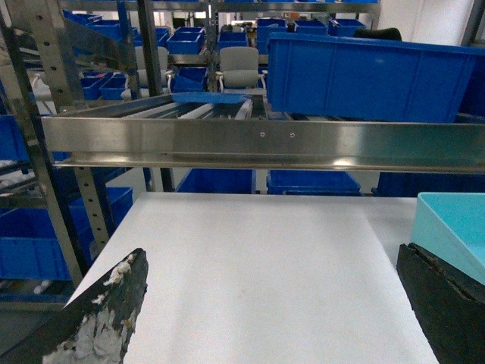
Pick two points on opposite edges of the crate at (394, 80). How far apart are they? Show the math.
True size: about 43.6 cm
Endpoints: (269, 72), (466, 86)
Size in the image = sqrt((466 - 269)^2 + (86 - 72)^2) = 197 px
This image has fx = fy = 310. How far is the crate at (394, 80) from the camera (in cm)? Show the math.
Depth = focal length * true size / size in the image = 310 * 43.6 / 197 = 68.6 cm
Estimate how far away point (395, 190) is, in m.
1.081
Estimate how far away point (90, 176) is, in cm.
78.2
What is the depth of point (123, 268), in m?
0.085
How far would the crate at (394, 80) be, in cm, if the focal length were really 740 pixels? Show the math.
Depth = focal length * true size / size in the image = 740 * 43.6 / 197 = 163.8 cm
